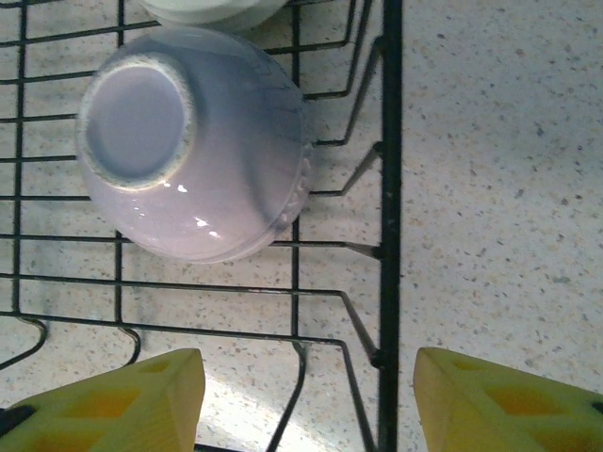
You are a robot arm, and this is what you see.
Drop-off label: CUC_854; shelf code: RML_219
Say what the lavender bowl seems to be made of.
It seems to be made of glazed ceramic.
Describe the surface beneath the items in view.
It is a pale, speckled countertop.
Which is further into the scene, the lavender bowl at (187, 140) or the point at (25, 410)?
The lavender bowl at (187, 140)
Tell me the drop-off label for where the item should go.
The drop-off label is CUC_854.
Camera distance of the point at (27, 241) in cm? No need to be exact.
27cm
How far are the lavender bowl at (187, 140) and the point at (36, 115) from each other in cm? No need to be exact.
21cm
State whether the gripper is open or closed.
The gripper is open, with a wide gap between its two fingers.
